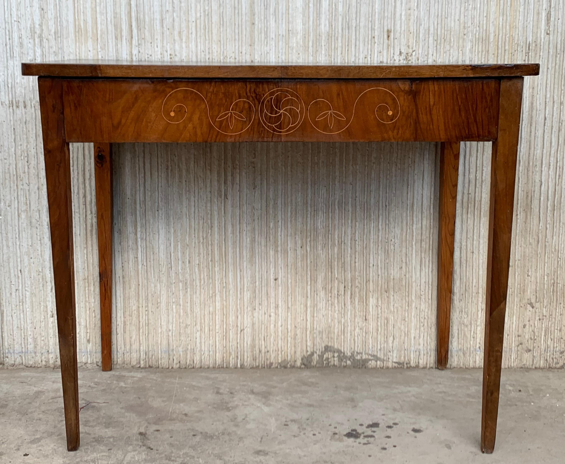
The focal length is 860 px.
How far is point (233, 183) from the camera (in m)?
2.20
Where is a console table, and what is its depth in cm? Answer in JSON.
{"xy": [282, 121], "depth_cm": 169.2}
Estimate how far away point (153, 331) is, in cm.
224.8
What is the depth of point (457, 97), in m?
1.68
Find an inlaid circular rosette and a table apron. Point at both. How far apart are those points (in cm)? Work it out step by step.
Inlaid circular rosette: at (281, 110), depth ≈ 168.5 cm
Table apron: at (280, 111), depth ≈ 168.5 cm
Gap in the image plane ≈ 0.2 cm
Depth gap = 168.5 − 168.5 = 0.0 cm
Total distance = √(gap in the image plane² + depth gap²) = √(0.2² + 0.0²) = 0.2 cm
